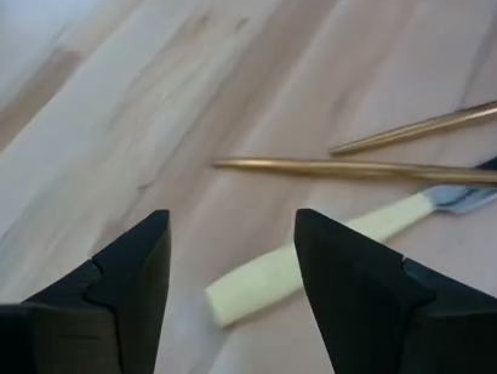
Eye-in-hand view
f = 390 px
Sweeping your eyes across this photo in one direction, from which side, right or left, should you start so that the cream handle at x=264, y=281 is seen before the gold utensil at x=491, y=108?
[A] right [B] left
[B]
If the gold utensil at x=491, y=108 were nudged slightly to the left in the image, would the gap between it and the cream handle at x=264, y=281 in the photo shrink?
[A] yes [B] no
[A]
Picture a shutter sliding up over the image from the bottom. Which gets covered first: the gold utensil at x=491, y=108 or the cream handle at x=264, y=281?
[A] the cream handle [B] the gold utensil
[A]
